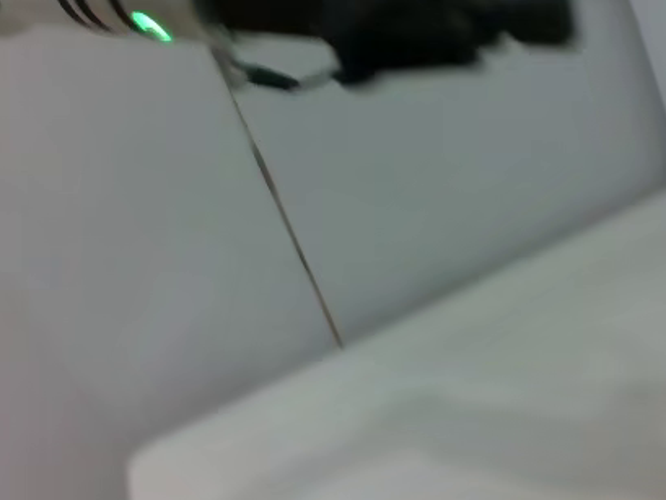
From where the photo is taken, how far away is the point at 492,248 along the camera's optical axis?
991 millimetres

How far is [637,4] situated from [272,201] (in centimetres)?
39.2

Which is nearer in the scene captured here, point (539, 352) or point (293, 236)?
point (539, 352)

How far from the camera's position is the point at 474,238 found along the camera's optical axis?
98.5 centimetres

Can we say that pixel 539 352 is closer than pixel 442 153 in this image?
Yes

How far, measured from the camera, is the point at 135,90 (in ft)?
2.927

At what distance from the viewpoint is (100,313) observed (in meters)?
0.926

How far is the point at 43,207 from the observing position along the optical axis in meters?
0.896

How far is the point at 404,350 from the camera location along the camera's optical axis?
32.36 inches

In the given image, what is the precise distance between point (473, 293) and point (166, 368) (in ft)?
0.984

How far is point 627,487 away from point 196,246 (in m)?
0.508

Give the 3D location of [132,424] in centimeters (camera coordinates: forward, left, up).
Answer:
(95.3, 18.9, -16.5)

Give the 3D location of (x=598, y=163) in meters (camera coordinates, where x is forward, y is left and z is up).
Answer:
(0.995, -0.271, 0.088)

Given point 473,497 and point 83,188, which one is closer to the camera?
point 473,497

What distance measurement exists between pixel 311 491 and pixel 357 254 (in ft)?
1.107

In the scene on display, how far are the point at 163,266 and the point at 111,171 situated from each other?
99 mm

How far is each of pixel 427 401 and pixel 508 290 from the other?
17.6cm

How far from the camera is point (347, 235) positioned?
3.146ft

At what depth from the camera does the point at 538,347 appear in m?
0.732

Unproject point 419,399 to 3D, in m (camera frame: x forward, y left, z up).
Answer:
(0.730, -0.064, -0.111)

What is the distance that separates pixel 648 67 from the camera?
97.6 centimetres
